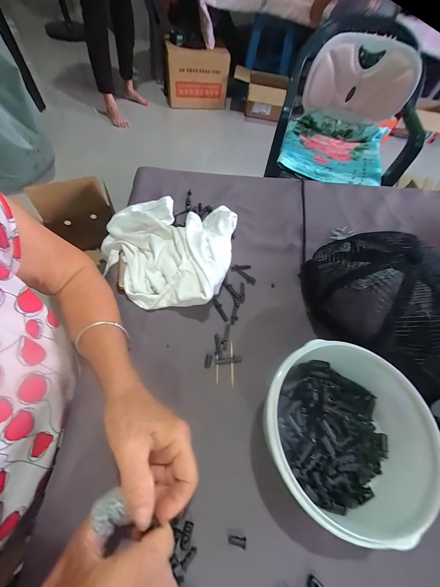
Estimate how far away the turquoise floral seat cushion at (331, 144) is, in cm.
86.1
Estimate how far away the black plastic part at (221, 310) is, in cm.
34.8
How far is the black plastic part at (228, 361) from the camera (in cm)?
31.1
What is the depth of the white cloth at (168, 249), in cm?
37.2
